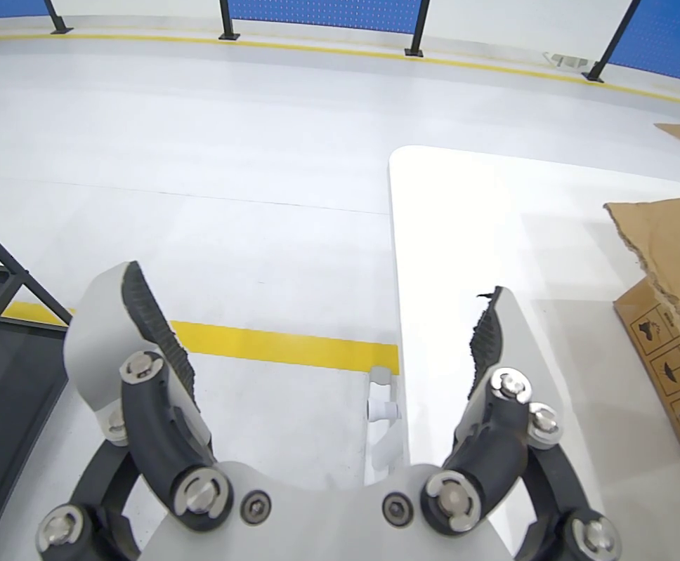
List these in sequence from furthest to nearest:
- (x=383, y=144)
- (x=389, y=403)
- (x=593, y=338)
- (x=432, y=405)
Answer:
(x=383, y=144) > (x=389, y=403) > (x=593, y=338) > (x=432, y=405)

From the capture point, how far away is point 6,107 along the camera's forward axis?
1613 mm

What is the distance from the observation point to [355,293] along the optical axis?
115.2 centimetres

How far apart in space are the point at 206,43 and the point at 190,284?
2.072m

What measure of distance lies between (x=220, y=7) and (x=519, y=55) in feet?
7.182

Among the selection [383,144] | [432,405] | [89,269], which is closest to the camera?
[432,405]

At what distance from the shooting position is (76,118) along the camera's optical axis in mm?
1597

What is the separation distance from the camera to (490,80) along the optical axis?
2.254 m

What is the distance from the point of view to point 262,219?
1.310 meters

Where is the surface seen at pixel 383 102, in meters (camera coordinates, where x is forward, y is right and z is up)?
(1.935, 0.253, 1.034)

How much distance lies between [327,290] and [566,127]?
6.169 ft

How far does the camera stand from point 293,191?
1.418 m

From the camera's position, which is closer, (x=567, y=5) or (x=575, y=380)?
(x=575, y=380)

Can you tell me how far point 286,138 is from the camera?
1638mm

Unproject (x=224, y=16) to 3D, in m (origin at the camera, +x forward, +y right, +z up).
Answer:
(2.264, -0.825, 1.896)

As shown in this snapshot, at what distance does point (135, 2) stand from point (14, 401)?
277.3cm

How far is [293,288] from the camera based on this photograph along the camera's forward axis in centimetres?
113.8

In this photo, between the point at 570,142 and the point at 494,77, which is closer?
the point at 570,142

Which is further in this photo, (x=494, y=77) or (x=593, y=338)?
(x=494, y=77)

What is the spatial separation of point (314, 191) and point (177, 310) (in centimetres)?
73.6

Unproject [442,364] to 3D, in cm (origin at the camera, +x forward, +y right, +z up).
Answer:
(28.7, 8.6, -7.0)

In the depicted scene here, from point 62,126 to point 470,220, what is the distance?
2.052 metres

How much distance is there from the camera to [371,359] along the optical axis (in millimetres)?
1024
